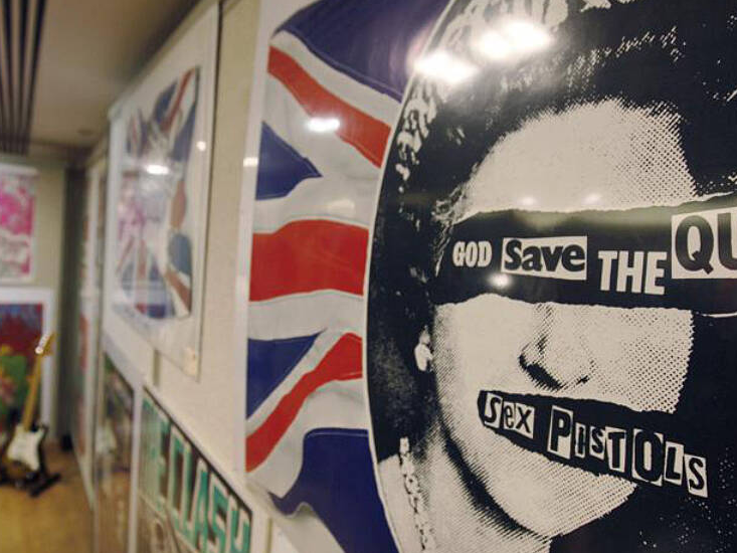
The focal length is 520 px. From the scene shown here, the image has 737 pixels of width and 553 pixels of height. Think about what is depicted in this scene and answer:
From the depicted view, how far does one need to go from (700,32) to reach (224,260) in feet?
2.72

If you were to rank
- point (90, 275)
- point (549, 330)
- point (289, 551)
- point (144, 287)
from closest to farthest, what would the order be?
point (549, 330) < point (289, 551) < point (144, 287) < point (90, 275)

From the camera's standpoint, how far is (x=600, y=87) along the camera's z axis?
14.2 inches

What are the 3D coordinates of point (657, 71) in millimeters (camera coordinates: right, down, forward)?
(169, -121, 333)

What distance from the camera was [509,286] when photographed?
410 millimetres

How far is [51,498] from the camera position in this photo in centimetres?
324

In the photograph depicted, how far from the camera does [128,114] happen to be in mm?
1992

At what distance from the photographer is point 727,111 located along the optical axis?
30 centimetres

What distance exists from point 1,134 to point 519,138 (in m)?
3.83

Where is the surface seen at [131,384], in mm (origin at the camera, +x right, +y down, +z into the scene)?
(-847, 385, 1755)

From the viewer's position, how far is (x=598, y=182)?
1.17 feet

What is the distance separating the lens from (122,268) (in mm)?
1916

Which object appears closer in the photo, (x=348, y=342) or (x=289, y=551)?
(x=348, y=342)

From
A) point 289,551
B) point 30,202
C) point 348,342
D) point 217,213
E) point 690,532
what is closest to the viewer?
point 690,532

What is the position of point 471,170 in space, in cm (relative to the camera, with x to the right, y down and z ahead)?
(8, -9, 45)

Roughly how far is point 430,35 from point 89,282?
339 cm

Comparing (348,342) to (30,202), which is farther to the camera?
(30,202)

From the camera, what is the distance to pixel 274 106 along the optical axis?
790 millimetres

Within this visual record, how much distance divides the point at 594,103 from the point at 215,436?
3.01 ft

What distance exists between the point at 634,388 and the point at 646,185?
0.12 m

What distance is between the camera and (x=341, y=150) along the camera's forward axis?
0.62 meters

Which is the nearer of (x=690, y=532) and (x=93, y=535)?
(x=690, y=532)

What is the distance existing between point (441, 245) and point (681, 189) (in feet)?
0.63
